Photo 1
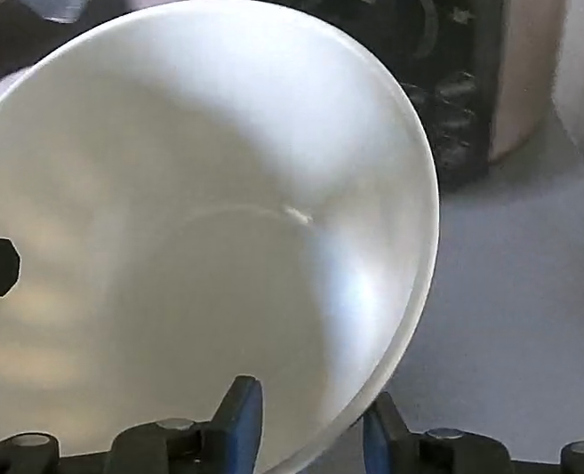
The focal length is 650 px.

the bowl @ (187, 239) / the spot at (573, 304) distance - 9 inches
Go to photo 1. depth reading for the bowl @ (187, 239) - 8 inches
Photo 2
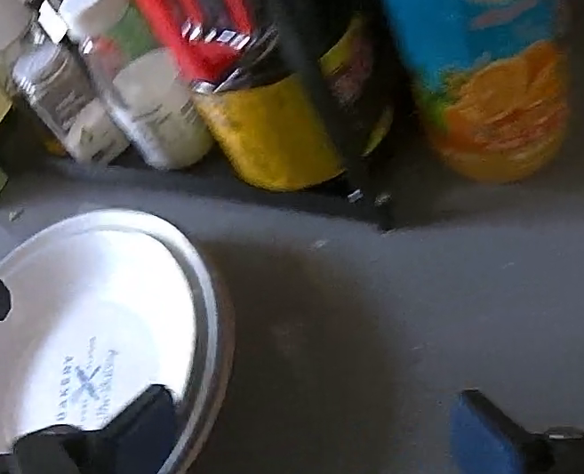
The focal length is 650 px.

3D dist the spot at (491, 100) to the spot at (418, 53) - 2 inches
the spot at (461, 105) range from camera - 12 inches
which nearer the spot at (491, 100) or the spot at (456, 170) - the spot at (491, 100)
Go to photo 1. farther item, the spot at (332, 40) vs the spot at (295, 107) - the spot at (295, 107)
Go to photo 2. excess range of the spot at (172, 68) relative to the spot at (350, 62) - 4 inches
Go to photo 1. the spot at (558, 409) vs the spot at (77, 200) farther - the spot at (558, 409)
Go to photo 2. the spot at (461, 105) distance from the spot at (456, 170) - 2 inches
